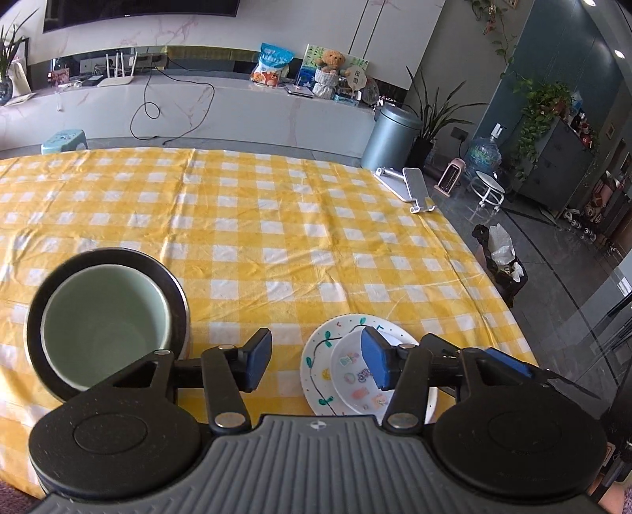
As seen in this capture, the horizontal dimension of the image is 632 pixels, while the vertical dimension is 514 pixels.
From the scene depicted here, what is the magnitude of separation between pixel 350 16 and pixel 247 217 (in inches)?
61.84

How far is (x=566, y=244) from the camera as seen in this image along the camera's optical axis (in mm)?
2096

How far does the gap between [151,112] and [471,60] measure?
203.5cm

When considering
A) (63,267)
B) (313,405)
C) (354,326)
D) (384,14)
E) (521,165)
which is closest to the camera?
(63,267)

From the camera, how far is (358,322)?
11.80 inches

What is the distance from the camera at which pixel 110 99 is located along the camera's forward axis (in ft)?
3.325

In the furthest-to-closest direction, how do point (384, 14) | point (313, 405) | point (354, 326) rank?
point (384, 14), point (354, 326), point (313, 405)

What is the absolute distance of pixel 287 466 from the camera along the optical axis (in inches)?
1.81

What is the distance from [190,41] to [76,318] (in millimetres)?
1645

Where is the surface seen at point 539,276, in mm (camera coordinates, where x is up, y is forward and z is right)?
(-73, 1426, 1362)

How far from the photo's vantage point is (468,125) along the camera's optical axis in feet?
6.289

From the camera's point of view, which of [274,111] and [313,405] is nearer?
[313,405]

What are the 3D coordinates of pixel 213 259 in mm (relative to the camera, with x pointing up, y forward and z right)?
(5, 328, -119)

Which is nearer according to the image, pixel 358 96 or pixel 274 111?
pixel 274 111

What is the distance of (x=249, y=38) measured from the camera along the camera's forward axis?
1.208m

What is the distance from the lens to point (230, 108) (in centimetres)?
127.5

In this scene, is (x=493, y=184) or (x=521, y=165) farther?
(x=521, y=165)

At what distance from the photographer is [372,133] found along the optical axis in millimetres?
1493

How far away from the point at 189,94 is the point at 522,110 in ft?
8.037

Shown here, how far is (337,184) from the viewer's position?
536 millimetres

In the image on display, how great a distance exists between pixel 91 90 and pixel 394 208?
1529 millimetres

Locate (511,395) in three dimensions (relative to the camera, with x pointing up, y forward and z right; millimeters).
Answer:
(-35, 61, 52)

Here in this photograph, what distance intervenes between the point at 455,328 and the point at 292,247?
9.54 inches
